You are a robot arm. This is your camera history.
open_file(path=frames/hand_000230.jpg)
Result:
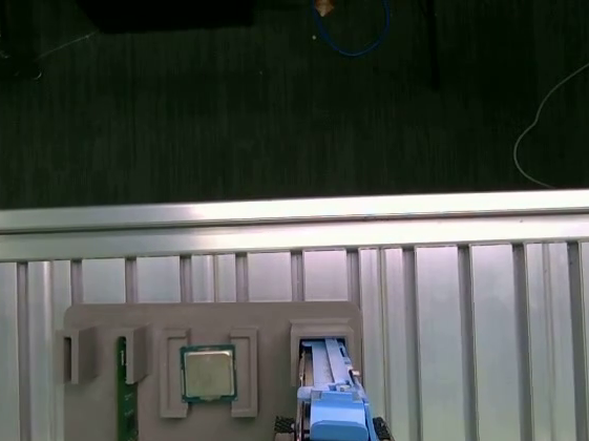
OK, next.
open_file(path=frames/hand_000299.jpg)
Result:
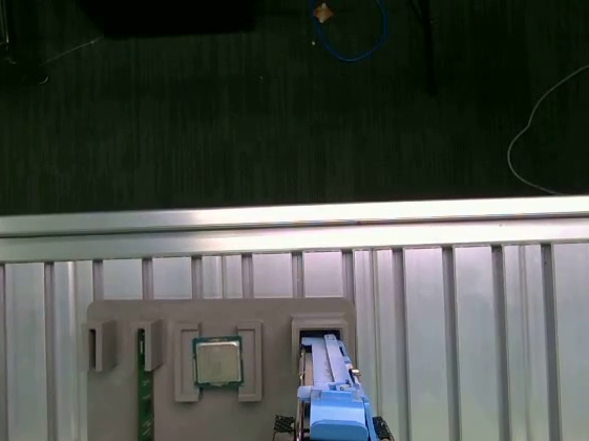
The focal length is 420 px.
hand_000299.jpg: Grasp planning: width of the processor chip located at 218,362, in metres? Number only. 0.036
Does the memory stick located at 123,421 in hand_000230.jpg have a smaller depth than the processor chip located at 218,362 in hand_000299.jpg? yes
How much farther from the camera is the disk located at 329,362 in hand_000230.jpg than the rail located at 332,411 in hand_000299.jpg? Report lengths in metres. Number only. 0.069
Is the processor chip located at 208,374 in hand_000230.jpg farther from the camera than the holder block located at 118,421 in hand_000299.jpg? no
